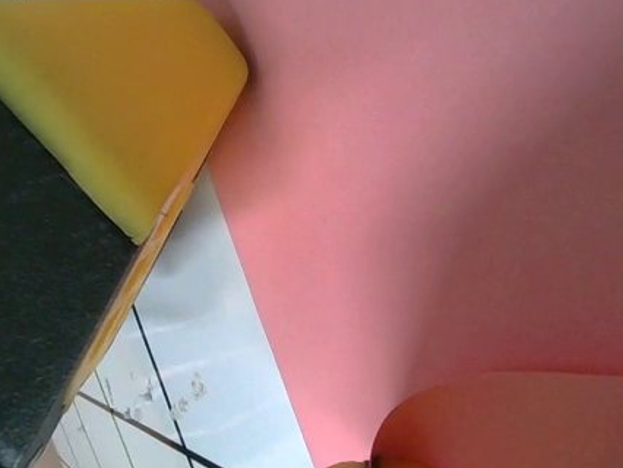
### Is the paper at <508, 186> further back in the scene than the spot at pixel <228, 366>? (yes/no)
No

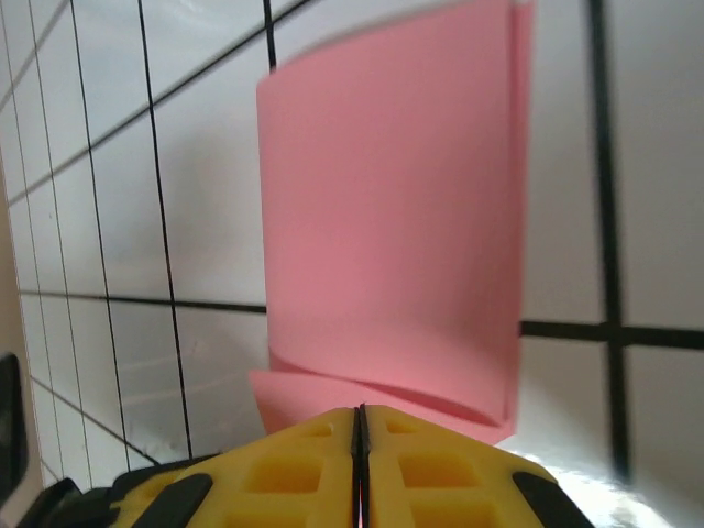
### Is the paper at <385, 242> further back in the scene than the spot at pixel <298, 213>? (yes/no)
No

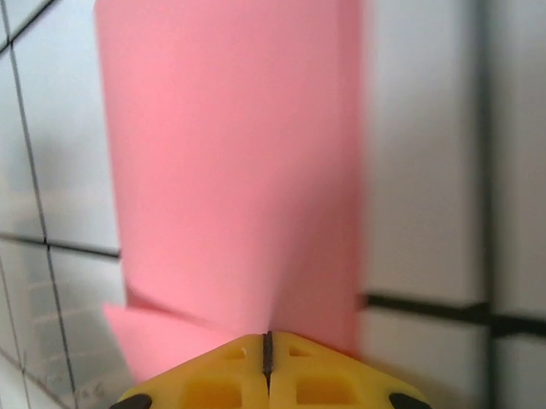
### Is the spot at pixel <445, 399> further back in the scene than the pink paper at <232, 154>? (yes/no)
No

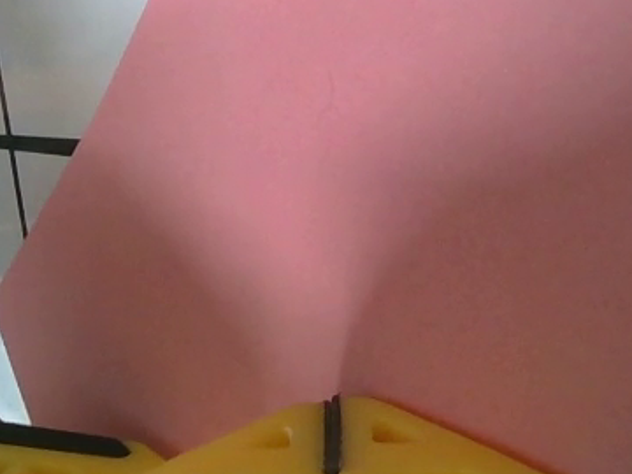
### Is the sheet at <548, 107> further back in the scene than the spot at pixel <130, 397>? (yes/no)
No

